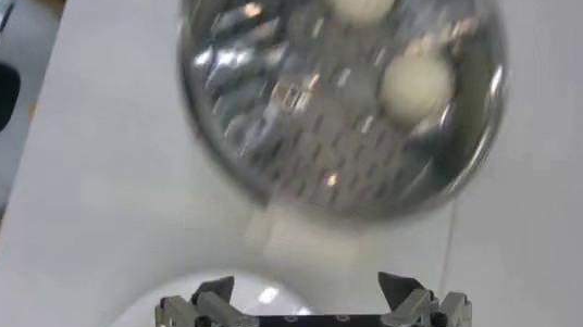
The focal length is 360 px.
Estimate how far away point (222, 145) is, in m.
0.32
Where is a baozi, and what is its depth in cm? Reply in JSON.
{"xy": [416, 87], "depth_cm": 35.2}
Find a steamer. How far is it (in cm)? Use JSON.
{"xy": [268, 146], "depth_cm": 33.3}
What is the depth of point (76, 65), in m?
0.42
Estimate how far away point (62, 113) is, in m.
0.42
